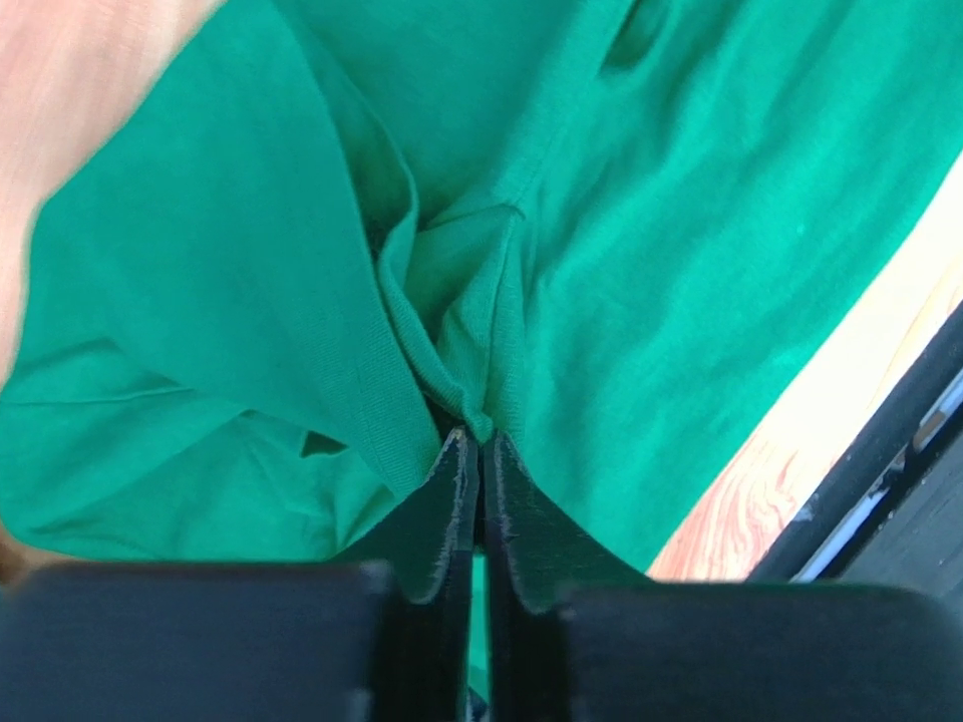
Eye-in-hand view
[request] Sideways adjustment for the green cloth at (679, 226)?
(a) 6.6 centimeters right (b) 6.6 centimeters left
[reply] (a) 6.6 centimeters right
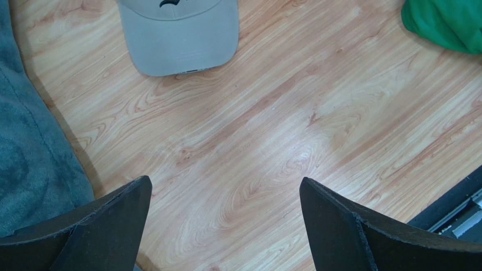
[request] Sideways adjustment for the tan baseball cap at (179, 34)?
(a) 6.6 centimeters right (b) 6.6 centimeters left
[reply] (b) 6.6 centimeters left
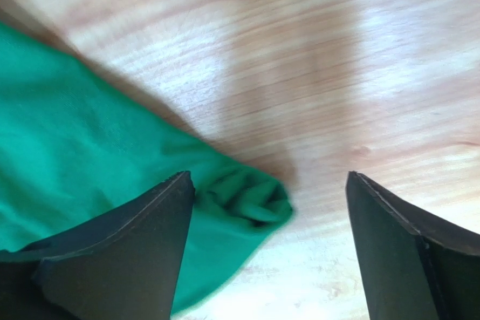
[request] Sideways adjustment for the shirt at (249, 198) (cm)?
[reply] 1.1 centimeters left
